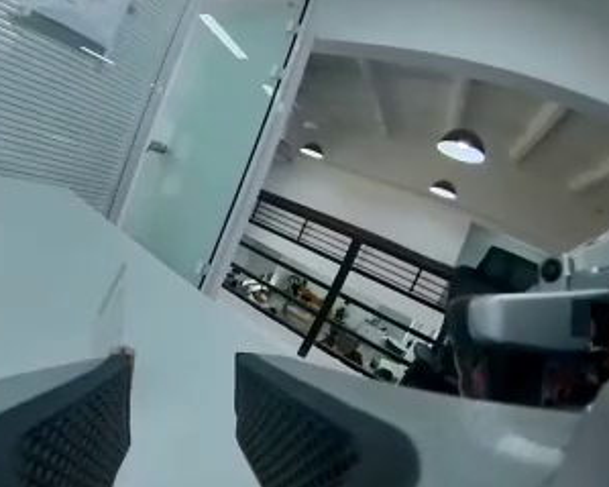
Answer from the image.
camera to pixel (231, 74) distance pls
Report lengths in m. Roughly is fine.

1.95 metres

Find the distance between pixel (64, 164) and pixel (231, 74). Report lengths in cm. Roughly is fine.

153 centimetres

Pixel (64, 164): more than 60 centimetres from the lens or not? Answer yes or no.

yes

